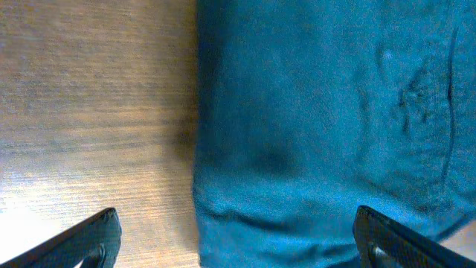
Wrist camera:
You point straight at the navy garment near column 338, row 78 after moving 6.4 cm right and 3.7 cm up.
The camera sees the navy garment at a depth of 15.3 cm.
